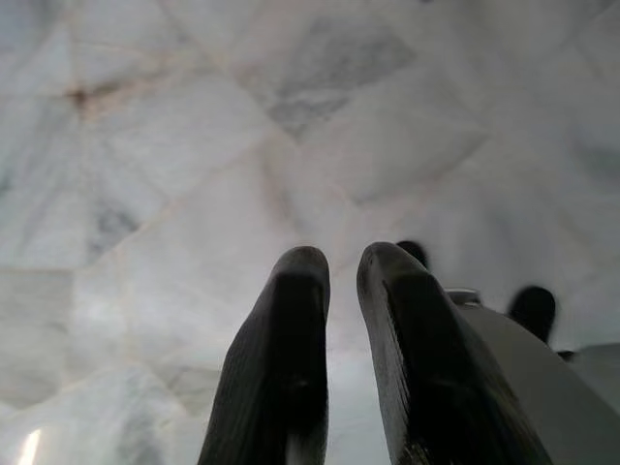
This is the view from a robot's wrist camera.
depth at the point at (33, 367): 73.3 centimeters
range the point at (28, 58) to the point at (33, 367): 62.7 centimeters
depth at the point at (14, 306): 74.2 centimeters
